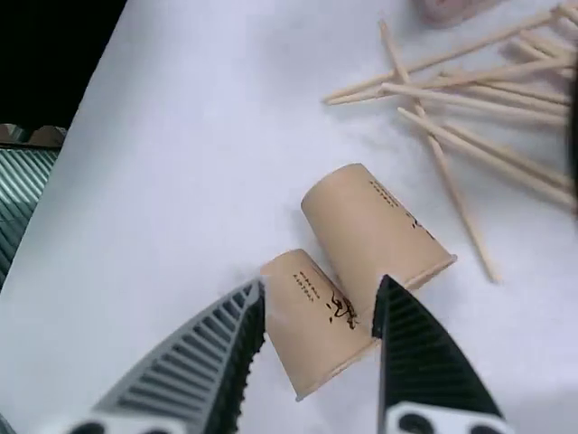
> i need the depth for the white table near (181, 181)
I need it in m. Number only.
0.382
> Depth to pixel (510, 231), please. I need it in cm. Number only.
26.1
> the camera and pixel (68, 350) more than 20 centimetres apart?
yes
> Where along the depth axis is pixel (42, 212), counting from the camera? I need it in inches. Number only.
18.7
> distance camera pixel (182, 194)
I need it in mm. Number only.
382
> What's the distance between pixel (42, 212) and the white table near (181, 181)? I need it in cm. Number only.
20.9
